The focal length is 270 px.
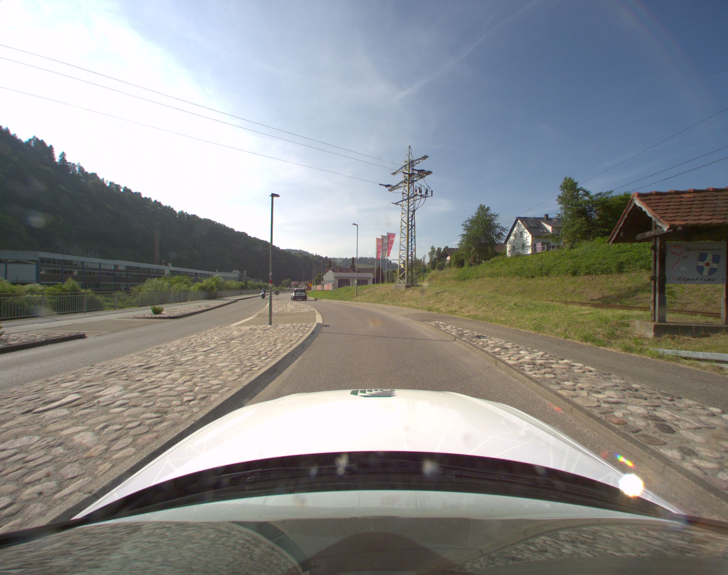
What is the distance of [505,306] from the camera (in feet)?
38.8

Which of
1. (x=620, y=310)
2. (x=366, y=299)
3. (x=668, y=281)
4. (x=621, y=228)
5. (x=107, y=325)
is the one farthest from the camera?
(x=366, y=299)

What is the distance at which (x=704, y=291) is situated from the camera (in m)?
15.1

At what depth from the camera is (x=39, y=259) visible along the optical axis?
6447 cm

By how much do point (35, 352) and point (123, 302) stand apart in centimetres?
1506

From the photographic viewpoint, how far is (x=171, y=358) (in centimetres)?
502

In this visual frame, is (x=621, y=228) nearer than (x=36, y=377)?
No

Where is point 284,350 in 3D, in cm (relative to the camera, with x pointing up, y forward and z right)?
(-136, 583, -182)

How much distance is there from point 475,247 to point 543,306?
2133 inches

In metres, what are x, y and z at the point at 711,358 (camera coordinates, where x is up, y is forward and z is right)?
(-1.22, 4.63, 5.81)

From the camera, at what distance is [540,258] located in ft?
119

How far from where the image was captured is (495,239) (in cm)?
6153

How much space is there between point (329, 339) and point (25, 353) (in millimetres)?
7457

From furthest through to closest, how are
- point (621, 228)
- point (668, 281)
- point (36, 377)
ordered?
point (621, 228), point (668, 281), point (36, 377)

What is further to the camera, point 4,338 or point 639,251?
point 639,251

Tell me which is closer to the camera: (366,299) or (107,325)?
(107,325)

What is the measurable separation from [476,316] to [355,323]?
16.7 ft

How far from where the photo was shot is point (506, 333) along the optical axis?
25.5ft

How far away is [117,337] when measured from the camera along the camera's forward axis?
892 centimetres

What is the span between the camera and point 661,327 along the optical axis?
19.2ft

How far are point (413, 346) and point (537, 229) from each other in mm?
60626

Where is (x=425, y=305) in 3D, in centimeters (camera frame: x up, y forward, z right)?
(-119, 1720, 357)

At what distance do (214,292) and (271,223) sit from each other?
33049 mm
